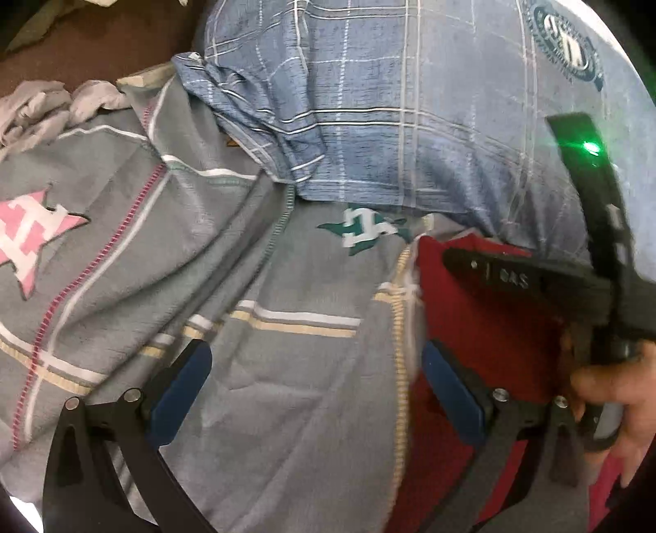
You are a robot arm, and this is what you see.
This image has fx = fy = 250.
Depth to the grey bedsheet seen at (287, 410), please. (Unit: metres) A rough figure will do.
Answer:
0.12
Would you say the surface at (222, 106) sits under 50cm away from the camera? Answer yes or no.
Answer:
Yes.
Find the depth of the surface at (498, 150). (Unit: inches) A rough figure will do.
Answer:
8
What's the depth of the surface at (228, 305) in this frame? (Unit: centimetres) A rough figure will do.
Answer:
17
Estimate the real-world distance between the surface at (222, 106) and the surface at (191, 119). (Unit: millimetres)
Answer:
39
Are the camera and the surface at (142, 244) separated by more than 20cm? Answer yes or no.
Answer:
No.
